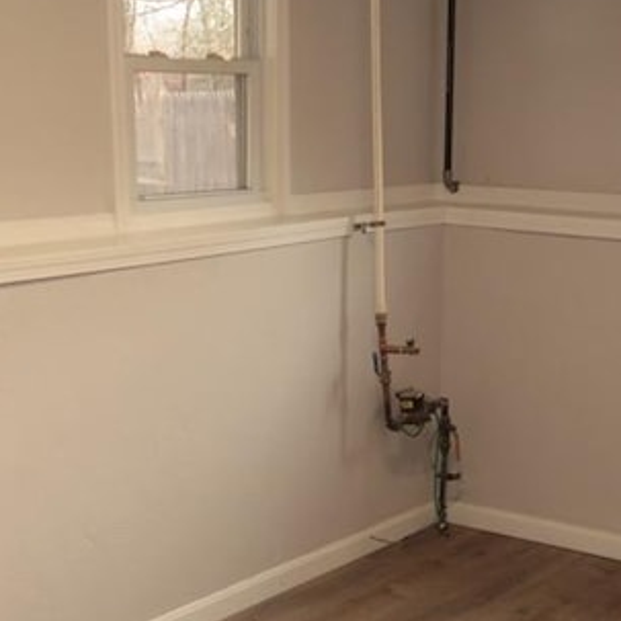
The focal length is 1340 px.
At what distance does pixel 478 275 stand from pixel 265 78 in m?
1.13

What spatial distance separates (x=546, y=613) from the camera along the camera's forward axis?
421 cm

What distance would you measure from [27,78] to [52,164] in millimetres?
227

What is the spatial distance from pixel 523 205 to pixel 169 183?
1406 mm

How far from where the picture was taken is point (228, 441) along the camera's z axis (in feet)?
13.7

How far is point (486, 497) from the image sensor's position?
16.5ft

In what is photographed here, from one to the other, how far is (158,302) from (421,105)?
1572 millimetres

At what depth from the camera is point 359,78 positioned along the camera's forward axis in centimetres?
467

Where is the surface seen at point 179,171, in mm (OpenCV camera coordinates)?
(-392, -416, 4166)

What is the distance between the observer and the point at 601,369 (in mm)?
4659

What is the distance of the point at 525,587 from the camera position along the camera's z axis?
14.5 ft

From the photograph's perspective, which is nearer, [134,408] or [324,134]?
[134,408]

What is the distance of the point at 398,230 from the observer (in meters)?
4.79

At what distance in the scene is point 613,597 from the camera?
4.33 meters

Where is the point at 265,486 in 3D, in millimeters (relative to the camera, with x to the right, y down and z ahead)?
(-146, 568, 4333)

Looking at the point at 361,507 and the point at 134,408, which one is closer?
the point at 134,408

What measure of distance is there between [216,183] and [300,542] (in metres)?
1.21

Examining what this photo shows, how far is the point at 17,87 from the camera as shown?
11.6 ft

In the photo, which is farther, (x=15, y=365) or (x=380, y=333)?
(x=380, y=333)

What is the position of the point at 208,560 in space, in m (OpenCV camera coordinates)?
(-0.32, 0.77, 4.13)

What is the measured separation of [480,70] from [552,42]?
0.30 m
